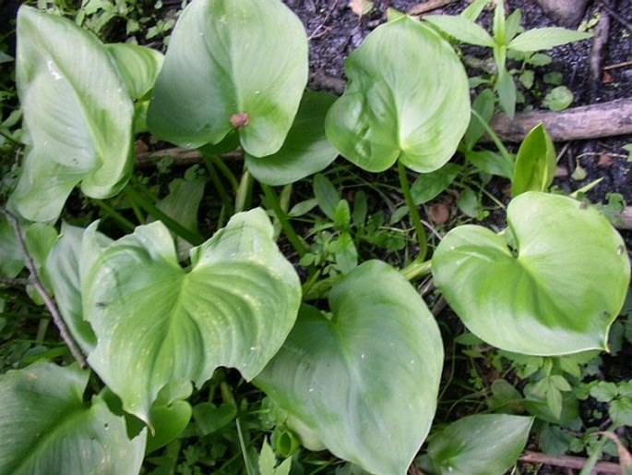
Input: How wide is the heart-shaped green leaf seen at 186,307, so I know how far to open the claw, in metres? Roughly is fine.
Output: 0.09 m
Input: Tell me which of the thin brown stick seen at 570,463 and the heart-shaped green leaf seen at 186,307 sits nearer to the lens.
Output: the heart-shaped green leaf
Input: Give me the depth of the slender green stem seen at 413,213. In metres, please. Roughly is fine.
Output: 0.49 m
